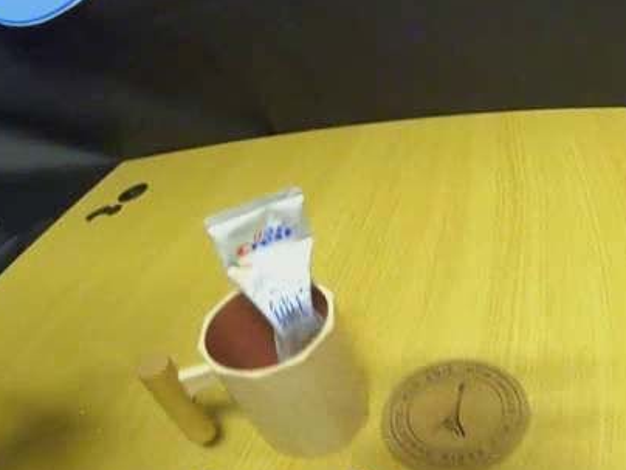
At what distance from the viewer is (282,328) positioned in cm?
23.6

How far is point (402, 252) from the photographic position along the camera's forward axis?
41.4 cm

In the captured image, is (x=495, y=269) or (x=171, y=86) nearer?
(x=495, y=269)

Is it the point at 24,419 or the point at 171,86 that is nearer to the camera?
the point at 24,419

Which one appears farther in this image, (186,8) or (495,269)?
(186,8)

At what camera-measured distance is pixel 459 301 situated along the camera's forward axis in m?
0.345

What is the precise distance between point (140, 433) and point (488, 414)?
238mm

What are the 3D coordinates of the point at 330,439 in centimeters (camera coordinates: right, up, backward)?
(1.3, -13.1, -26.1)

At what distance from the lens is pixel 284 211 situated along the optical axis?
0.214m

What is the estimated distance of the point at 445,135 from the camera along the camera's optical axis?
1.877ft

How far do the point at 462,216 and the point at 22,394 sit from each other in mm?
448

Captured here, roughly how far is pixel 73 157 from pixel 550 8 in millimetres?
748

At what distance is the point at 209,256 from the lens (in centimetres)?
49.8

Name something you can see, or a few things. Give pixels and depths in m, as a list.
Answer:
- coaster [457, 418]: 0.260 m

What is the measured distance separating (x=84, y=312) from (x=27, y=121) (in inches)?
18.06

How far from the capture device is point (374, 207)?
0.485 metres

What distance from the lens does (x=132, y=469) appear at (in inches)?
11.22

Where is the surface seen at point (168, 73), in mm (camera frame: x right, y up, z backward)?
(-201, 266, -655)
